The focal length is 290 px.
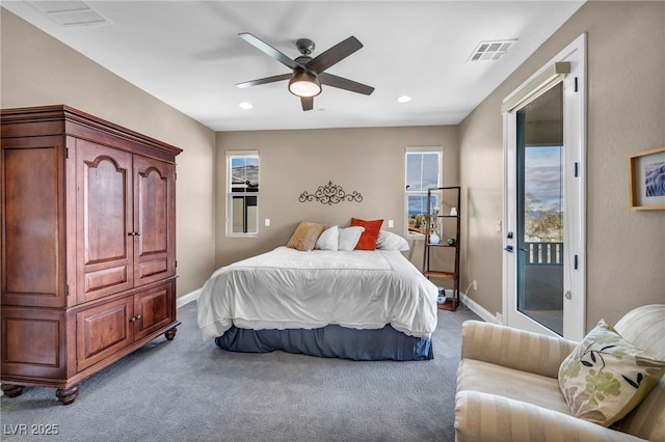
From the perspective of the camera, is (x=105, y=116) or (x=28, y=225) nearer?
(x=28, y=225)

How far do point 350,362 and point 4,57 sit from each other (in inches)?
135

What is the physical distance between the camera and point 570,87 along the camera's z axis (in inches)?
79.4

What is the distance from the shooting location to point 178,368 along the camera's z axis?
7.74 feet

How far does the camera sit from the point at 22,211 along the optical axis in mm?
1879

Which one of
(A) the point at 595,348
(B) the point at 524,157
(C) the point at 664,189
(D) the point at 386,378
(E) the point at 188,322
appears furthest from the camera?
(E) the point at 188,322

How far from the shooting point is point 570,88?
6.61ft

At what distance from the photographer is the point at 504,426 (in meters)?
0.93

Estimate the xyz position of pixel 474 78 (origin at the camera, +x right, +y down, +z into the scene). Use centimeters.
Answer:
(148, -149, 299)

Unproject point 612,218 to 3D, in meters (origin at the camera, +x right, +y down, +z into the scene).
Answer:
(1.64, -0.02, 1.68)

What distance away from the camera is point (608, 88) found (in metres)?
1.71

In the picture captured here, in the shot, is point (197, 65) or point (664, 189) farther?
point (197, 65)

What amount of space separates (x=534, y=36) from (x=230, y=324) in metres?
3.50

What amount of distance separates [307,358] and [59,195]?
2.17 m

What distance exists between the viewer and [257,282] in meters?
2.53

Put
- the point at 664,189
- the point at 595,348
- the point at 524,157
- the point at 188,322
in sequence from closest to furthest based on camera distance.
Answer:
1. the point at 595,348
2. the point at 664,189
3. the point at 524,157
4. the point at 188,322

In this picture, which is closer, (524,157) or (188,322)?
(524,157)

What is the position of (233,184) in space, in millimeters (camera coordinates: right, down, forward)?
(-1705, -634, 4930)

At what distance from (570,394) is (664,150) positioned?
120 cm

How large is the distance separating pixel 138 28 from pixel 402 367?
11.2ft

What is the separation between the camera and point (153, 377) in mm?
2232

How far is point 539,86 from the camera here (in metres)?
2.29

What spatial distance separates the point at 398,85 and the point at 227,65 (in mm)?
1783
